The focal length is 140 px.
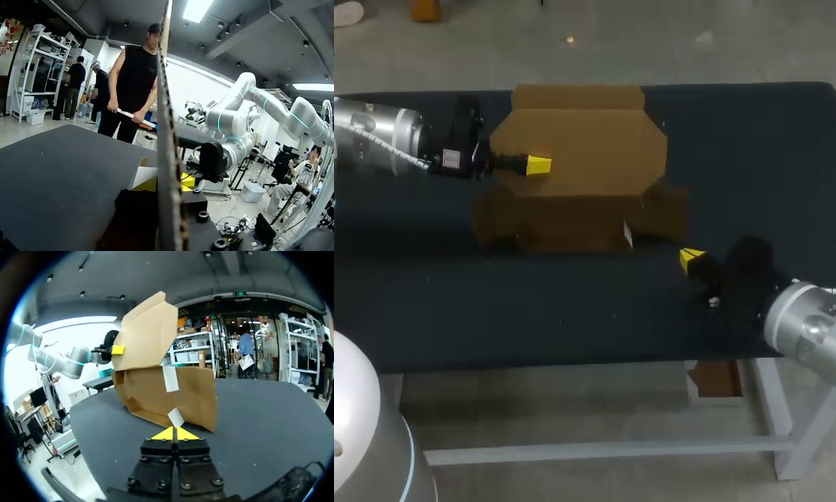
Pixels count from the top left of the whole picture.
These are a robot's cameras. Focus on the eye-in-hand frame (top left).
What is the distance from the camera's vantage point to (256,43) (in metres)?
2.636

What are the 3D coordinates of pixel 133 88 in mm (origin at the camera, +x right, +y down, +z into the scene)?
(-264, -288, 1042)

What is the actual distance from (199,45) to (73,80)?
400.5cm

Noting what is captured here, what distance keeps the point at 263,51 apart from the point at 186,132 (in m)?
3.427

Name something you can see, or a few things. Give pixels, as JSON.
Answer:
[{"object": "raised cardboard panel", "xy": [164, 104]}]

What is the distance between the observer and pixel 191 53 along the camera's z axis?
432.2cm

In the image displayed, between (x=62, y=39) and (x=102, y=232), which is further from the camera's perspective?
(x=62, y=39)

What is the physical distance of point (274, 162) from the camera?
2.334 metres

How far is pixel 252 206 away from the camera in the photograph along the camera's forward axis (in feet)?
5.285

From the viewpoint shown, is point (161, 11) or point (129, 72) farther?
point (161, 11)

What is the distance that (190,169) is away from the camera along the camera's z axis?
0.402m

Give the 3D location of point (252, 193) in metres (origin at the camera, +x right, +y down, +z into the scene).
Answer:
(1.355, 1.057, 1.703)

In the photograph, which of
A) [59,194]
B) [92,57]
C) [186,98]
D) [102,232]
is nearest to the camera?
[102,232]

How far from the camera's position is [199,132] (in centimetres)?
199.7

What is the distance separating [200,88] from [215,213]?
4.217 metres

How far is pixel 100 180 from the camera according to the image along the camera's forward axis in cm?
34.3

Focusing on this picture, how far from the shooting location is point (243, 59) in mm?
3847

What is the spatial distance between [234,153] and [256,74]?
565.5 cm
